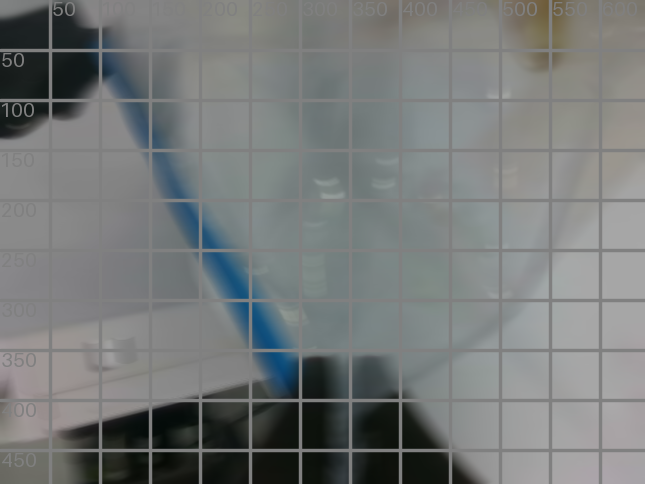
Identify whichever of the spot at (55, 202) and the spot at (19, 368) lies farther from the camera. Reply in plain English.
Looks like the spot at (19, 368).

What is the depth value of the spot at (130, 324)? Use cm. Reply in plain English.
The spot at (130, 324) sits about 104.5 cm away.

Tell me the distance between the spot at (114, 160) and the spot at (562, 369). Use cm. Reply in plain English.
About 64.8 cm, straight-line.

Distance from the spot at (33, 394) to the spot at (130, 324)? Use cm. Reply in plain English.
Just about 23.2 cm.

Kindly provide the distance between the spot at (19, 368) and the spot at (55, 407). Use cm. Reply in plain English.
That's roughly 11.9 cm.

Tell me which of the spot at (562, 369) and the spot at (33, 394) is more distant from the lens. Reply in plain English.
My answer is the spot at (33, 394).

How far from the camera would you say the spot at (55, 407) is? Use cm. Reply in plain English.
Its depth is about 112.9 cm.

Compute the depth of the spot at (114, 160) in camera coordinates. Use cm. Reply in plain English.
It's 75.2 cm away.

